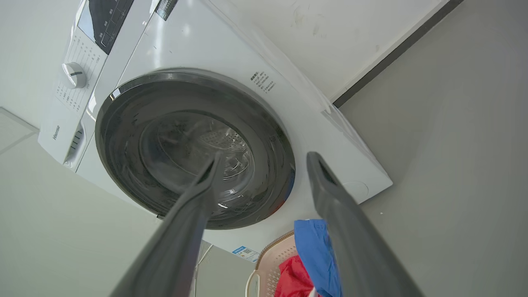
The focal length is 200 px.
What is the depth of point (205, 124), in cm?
51.9
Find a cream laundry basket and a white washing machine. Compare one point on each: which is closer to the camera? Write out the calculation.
Cream laundry basket: pixel (281, 250), depth ≈ 63.5 cm
White washing machine: pixel (178, 89), depth ≈ 38.3 cm
Depths: 38.3 < 63.5
Answer: white washing machine
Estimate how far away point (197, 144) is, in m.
0.564
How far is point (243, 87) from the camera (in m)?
0.401
